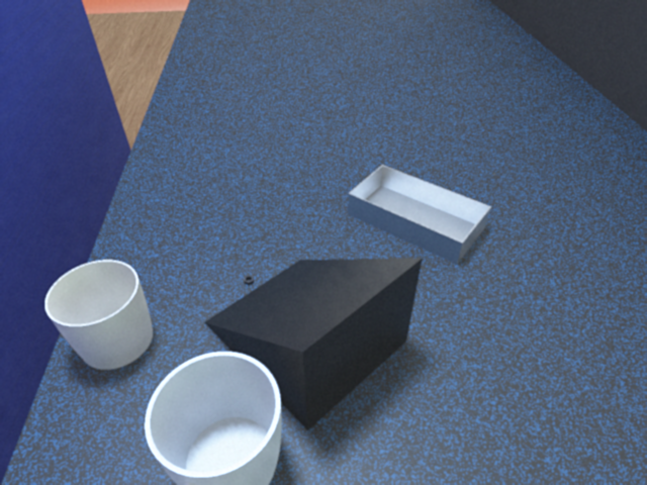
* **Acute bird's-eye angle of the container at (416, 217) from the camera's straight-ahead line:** 53 deg
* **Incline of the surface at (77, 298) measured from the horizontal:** 87 deg
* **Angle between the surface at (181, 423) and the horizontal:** 83 deg
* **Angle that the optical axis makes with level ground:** 43 deg
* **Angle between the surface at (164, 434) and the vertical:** 4 deg
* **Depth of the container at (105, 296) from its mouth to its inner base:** 7 centimeters
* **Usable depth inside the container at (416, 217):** 3 centimeters
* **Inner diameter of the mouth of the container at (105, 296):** 7 centimeters
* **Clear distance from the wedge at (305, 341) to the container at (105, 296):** 5 centimeters
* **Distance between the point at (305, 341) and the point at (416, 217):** 30 centimeters
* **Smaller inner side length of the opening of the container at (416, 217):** 7 centimeters
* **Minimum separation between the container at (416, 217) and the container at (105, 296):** 26 centimeters
